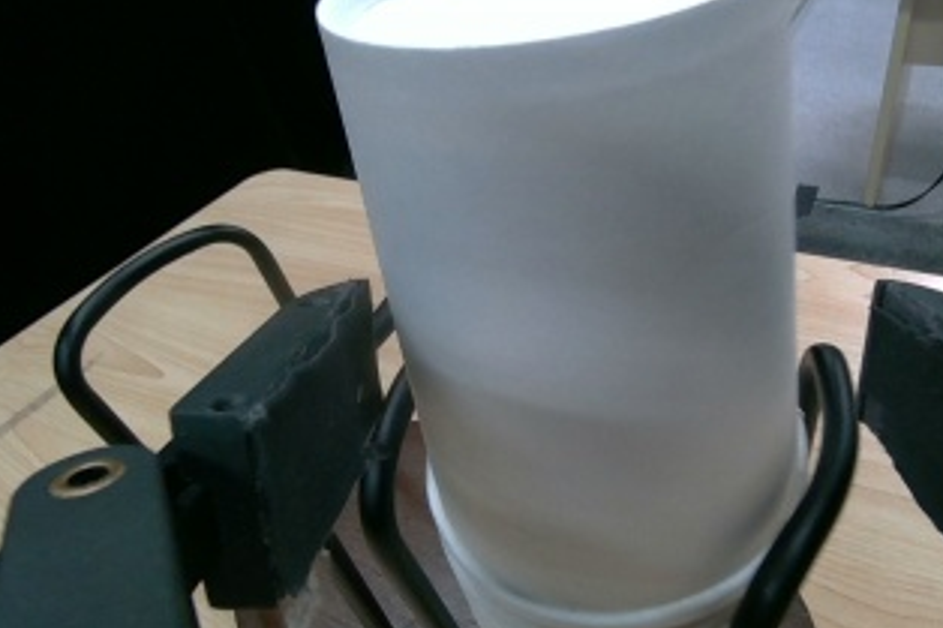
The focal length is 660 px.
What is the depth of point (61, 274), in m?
0.96
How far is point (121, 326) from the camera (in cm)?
38.5
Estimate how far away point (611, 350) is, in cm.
7.9
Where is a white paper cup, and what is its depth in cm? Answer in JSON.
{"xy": [569, 139], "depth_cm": 6.6}
